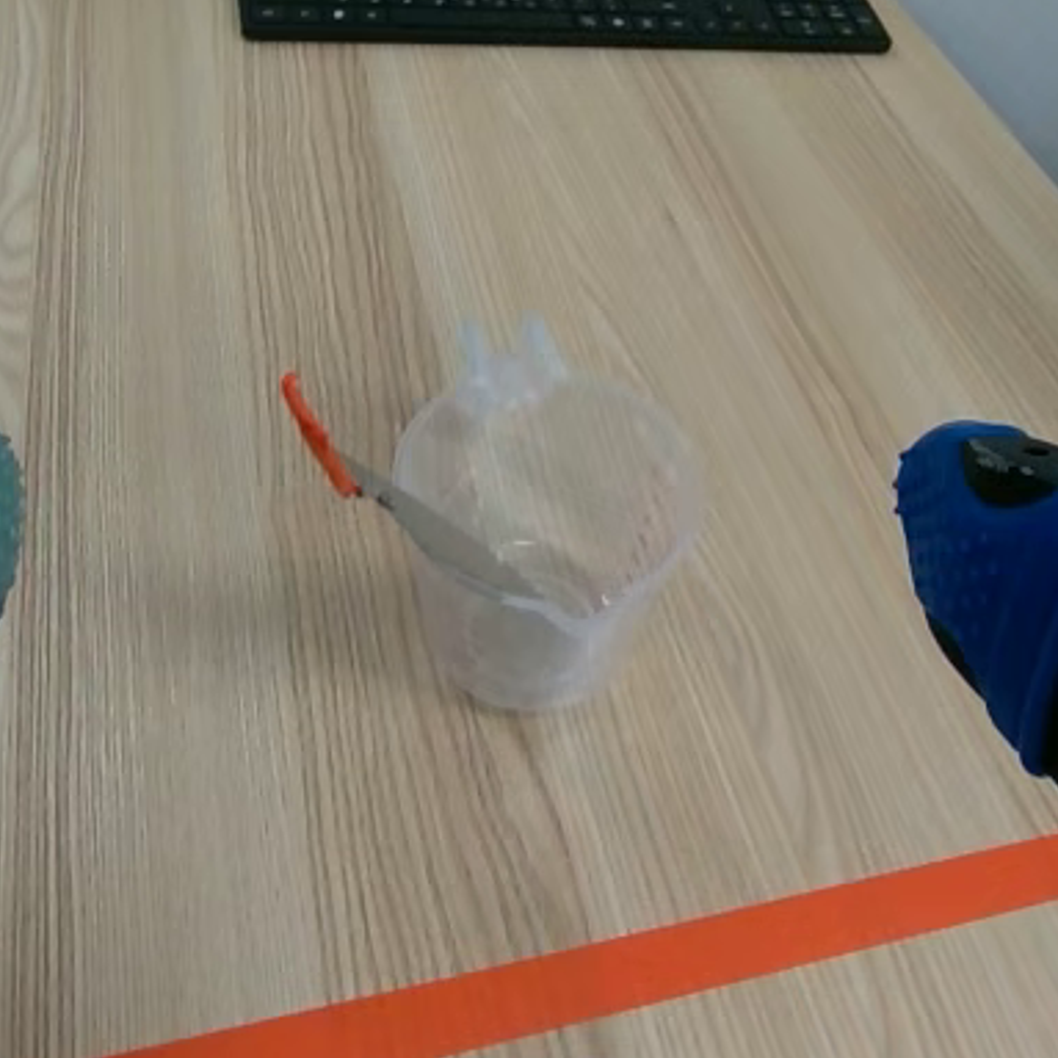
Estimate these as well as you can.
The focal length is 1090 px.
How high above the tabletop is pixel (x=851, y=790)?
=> Relative to the tabletop, the height of pixel (x=851, y=790) is 0.0 centimeters.
